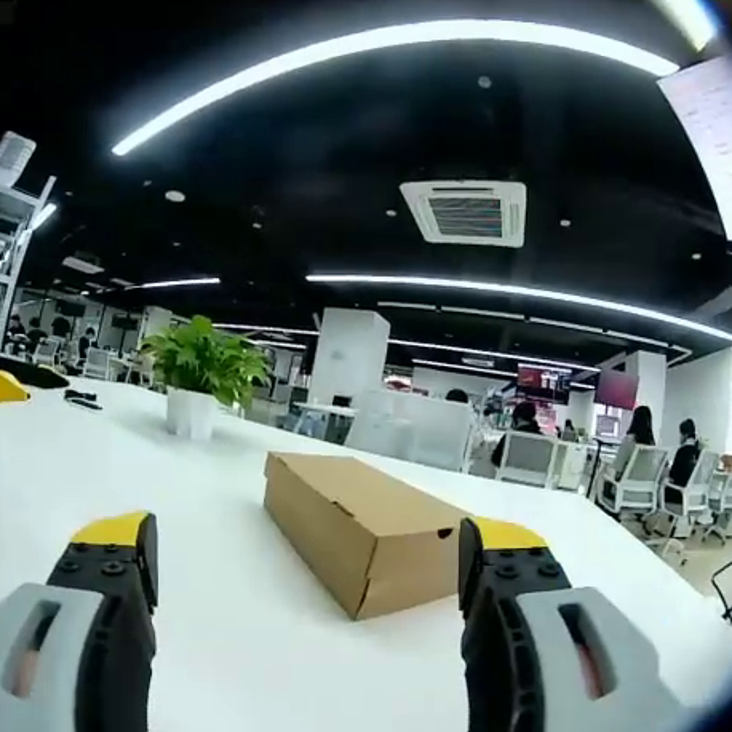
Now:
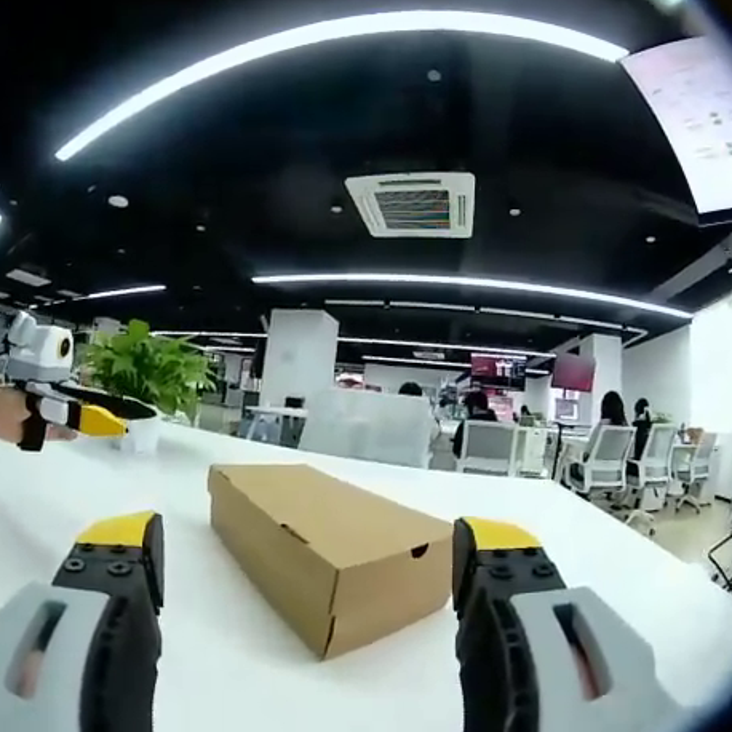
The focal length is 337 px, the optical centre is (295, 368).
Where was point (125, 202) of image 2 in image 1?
[181, 197]
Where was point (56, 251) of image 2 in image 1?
[111, 242]
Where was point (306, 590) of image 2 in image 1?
[348, 557]
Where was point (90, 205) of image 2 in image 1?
[146, 199]
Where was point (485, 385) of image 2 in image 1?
[529, 397]
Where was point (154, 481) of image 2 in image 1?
[210, 467]
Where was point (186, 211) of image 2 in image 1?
[242, 209]
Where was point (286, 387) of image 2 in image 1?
[335, 386]
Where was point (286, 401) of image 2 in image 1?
[334, 400]
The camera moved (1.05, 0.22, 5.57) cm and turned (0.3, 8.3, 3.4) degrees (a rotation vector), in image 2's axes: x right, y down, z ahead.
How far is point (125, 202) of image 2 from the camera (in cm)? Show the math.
Match in image 1: (181, 197)
Lens distortion: too large to triangulate
Depth ≈ 281.2 cm
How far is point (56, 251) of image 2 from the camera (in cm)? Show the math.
Match in image 1: (111, 242)
Lens distortion: too large to triangulate
Depth ≈ 377.9 cm
